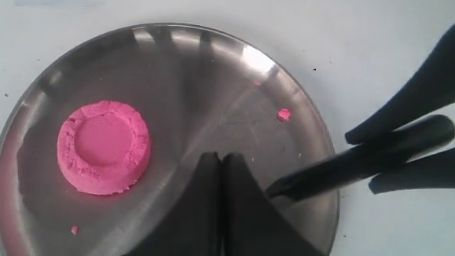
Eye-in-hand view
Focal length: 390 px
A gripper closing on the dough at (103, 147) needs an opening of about 2.6 inches.
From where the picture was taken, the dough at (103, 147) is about 11.1 inches away.
